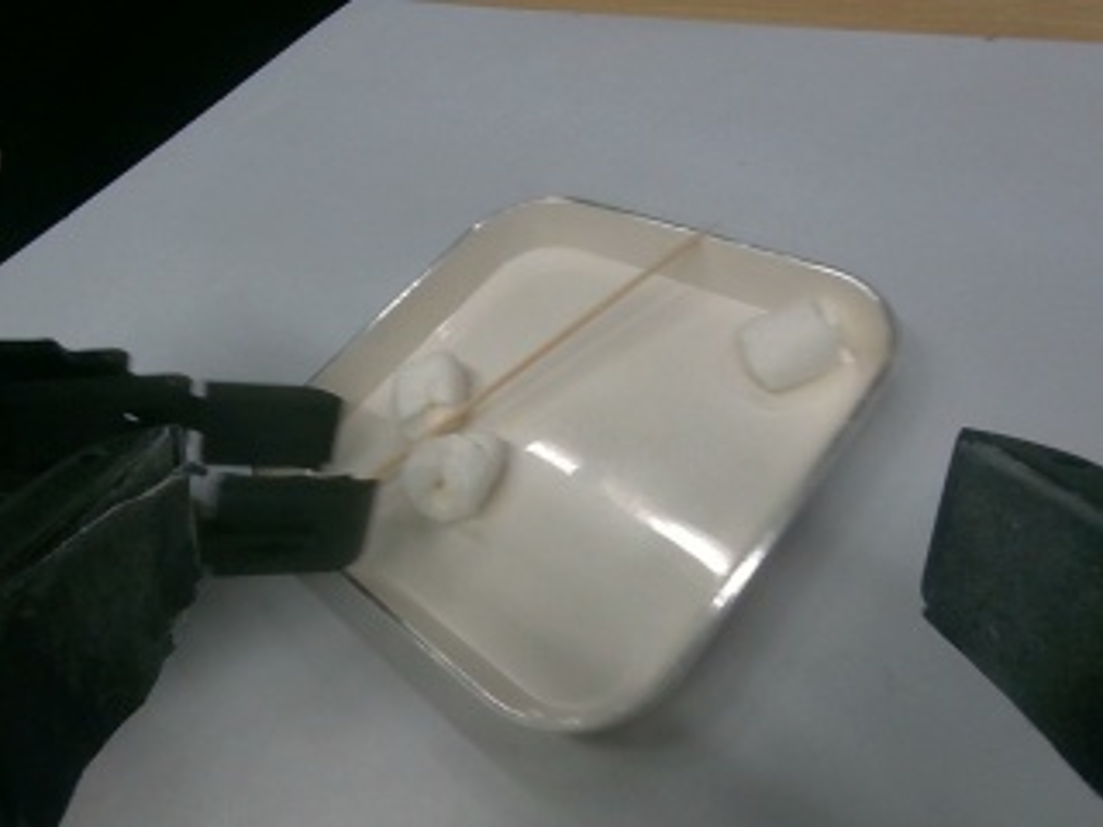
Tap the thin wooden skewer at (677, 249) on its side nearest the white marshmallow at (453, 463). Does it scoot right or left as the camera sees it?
right

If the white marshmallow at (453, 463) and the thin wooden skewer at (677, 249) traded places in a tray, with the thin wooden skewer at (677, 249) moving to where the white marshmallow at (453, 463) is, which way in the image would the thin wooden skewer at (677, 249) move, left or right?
left

